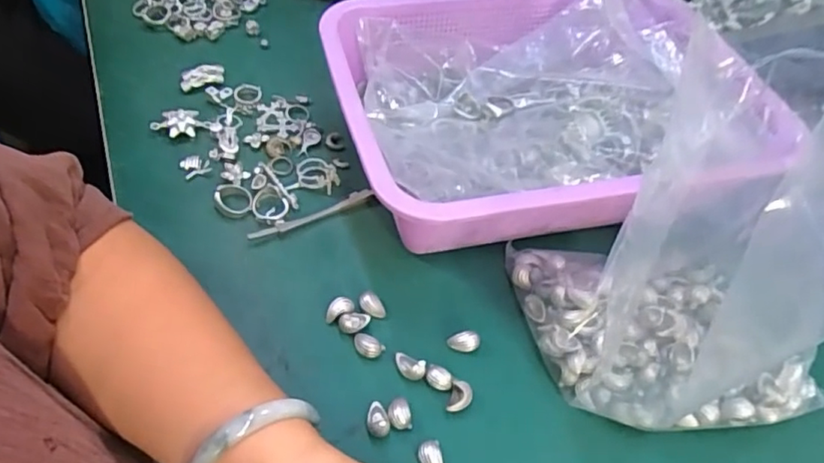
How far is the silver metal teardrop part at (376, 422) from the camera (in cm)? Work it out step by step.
Edges: (378, 401), (378, 438)
Actual size ≈ 2.2 cm
Size in the image = 438 − 401 = 37 px
Focal length ≈ 580 px
Depth = focal length × actual size / size in the image = 580 × 2.2 / 37 = 34.5 cm
